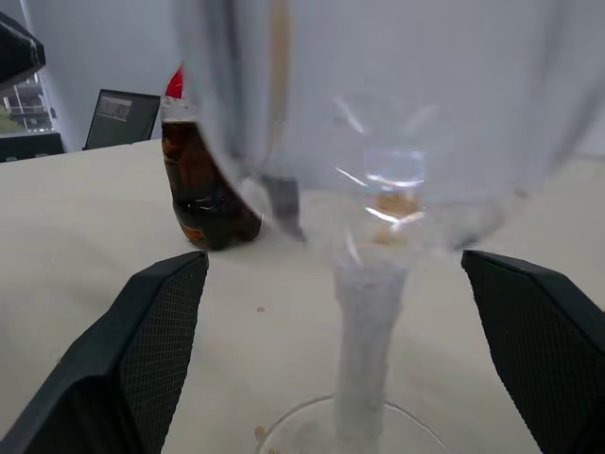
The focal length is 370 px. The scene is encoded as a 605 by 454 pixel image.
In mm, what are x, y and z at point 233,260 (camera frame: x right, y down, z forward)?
(-51, 27, 297)

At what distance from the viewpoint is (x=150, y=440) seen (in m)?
0.065

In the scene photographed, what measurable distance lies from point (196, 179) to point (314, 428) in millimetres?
187

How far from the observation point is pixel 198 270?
0.093 meters

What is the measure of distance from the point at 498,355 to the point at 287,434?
0.102 meters

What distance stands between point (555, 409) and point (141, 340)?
74 millimetres

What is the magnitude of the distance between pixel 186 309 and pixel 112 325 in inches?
0.89

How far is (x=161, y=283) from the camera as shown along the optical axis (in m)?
0.072

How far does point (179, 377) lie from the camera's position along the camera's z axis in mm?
78

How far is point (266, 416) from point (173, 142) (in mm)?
189

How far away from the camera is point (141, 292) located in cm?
7.0

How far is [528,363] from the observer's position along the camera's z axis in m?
0.073

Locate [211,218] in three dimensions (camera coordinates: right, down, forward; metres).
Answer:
(-0.066, -0.007, 0.286)

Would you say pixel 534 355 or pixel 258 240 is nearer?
pixel 534 355

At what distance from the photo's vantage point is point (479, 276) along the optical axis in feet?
0.304

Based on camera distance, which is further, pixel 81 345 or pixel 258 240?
pixel 258 240

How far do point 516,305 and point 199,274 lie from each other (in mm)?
73

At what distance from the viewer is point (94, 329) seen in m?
0.061

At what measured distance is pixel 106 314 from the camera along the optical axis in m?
0.065

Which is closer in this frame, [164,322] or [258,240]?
[164,322]

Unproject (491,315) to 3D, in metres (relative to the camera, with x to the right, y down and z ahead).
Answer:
(0.046, 0.021, 0.087)
